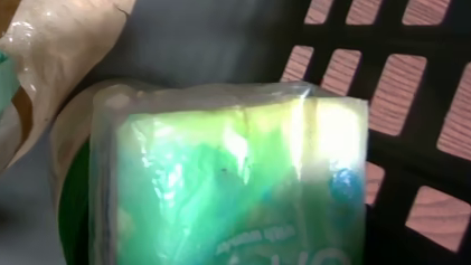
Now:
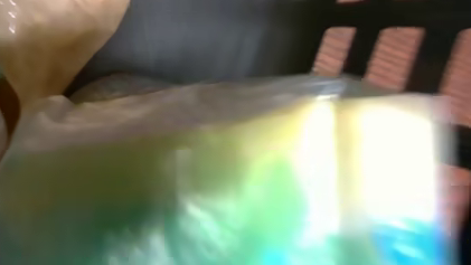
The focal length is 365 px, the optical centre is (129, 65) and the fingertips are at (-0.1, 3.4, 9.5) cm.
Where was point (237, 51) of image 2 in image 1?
[218, 64]
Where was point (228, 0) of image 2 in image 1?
[213, 20]
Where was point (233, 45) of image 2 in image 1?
[215, 58]
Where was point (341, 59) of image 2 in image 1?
[303, 70]
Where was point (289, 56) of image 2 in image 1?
[262, 68]
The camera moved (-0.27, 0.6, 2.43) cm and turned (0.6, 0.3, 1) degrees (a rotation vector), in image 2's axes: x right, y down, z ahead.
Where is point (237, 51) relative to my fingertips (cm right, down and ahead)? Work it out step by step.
Same point in image 1: (218, 64)
Lens distortion: small
Without the rotation = (218, 64) rotated by (-0.6, -0.3, -1) degrees = (216, 66)
Disparity in x = 216 - 237 = -21 px
Pixels from centre = 216 - 129 = 87 px
Depth = (focal length × move right - pixels from centre × move ahead) / disparity = (365 × (-0.27) - 87 × 2.43) / (-21) = (-98.55 - 211.41) / (-21) = -309.96 / (-21) = 14.8 cm
Right of the camera = (x - centre x) × depth / focal length = (237 - 129) × 14.8 / 365 = 4.4 cm
Down from the camera = (y - centre y) × depth / focal length = (51 - 65) × 14.8 / 365 = -0.6 cm
Offset = (right, down, depth) - fingertips = (4.4, -0.6, 14.8) - (-0.1, 3.4, 9.5) = (4.5, -4.0, 5.3) cm
Between the fingers? no
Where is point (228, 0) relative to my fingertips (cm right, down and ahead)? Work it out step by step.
Same point in image 1: (213, 20)
Lens distortion: small
Without the rotation = (213, 20) rotated by (-0.6, -0.3, -1) degrees = (210, 22)
Disparity in y = 22 - 0 = 22 px
Pixels from centre = 22 - 65 = -43 px
Depth = (focal length × move down - pixels from centre × move ahead) / disparity = (365 × 0.6 - (-43) × 2.43) / 22 = (219 - (-104.49)) / 22 = 323.49 / 22 = 14.7 cm
Right of the camera = (x - centre x) × depth / focal length = (228 - 129) × 14.7 / 365 = 4.0 cm
Down from the camera = (y - centre y) × depth / focal length = (0 - 65) × 14.7 / 365 = -2.6 cm
Offset = (right, down, depth) - fingertips = (4.0, -2.6, 14.7) - (-0.1, 3.4, 9.5) = (4.1, -6.0, 5.2) cm
Between the fingers? no
